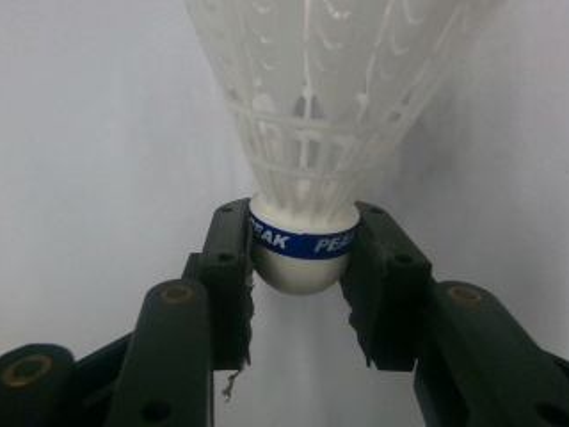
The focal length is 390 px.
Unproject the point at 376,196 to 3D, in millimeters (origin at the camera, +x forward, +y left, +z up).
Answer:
(138, -32, 6)

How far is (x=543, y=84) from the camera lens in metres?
0.136

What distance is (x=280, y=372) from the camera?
14.3 centimetres

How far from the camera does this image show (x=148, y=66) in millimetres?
132

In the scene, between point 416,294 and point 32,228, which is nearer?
point 416,294

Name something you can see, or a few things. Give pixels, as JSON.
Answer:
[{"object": "white shuttlecock", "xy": [328, 107]}]

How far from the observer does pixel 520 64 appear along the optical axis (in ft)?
0.443

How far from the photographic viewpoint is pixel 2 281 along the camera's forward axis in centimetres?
13.8

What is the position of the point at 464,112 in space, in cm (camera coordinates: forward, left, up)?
(13.6, -6.1, 3.4)

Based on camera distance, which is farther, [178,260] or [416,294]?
[178,260]

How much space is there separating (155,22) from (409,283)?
0.395ft

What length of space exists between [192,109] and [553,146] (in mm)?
125

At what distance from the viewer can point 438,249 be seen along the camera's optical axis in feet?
0.460

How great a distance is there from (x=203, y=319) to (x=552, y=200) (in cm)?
13.5

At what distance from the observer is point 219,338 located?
6.6cm

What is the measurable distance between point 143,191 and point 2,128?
0.057m

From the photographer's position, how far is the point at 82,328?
0.140 meters
